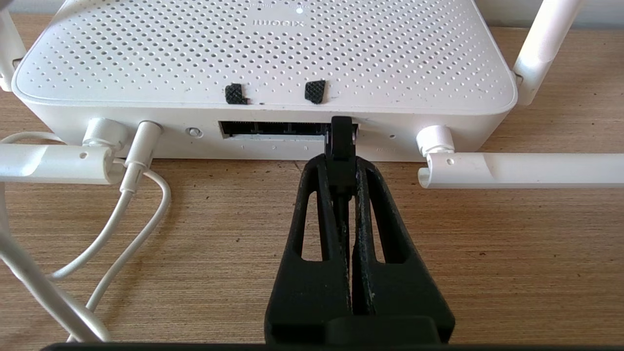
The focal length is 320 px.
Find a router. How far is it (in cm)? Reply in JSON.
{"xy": [241, 71], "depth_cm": 12.2}
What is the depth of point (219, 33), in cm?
13.1
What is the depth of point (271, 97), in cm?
11.8
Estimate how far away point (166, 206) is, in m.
0.13
